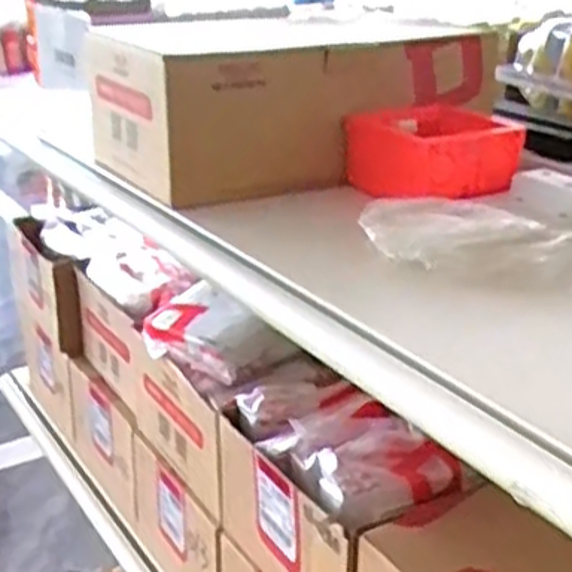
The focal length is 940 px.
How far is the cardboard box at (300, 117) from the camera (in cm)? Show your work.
Opposite edges: (90, 107), (492, 104)
Real size ~ 29.9 cm
Size in the image = sqrt((492 - 90)**2 + (107 - 104)**2) = 402 px
Depth = focal length * real size / size in the image = 940 * 29.9 / 402 = 69.9 cm
